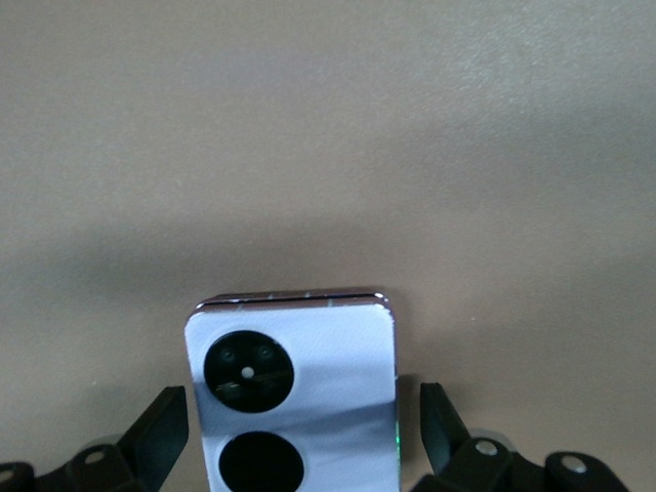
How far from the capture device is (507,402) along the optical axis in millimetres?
150

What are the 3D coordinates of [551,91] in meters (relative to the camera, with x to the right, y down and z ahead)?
(0.072, -0.050, 0.127)

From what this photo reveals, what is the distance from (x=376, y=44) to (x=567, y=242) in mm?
93

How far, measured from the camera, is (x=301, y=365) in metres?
0.132

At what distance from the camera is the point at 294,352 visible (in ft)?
0.430

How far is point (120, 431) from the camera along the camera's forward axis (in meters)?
0.161

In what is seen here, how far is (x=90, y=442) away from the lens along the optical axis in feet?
0.538

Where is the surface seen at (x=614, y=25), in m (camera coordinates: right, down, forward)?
(0.088, -0.069, 0.123)

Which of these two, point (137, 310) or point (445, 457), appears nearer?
point (445, 457)

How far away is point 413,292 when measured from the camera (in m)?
0.143

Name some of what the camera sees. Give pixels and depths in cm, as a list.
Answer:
- lilac phone (292, 394): 13.4 cm

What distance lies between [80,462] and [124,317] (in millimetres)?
59

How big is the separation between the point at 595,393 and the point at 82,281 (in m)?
0.197

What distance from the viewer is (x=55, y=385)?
0.517ft

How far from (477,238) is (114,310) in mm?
137

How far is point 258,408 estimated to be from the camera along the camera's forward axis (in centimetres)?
13.4

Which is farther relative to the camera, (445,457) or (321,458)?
(321,458)
